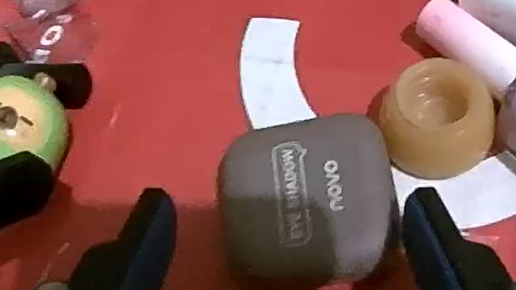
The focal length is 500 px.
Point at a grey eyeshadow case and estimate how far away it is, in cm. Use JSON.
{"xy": [306, 195], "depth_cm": 13.3}
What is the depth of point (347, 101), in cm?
17.1
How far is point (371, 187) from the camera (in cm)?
13.1
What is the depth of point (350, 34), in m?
0.189
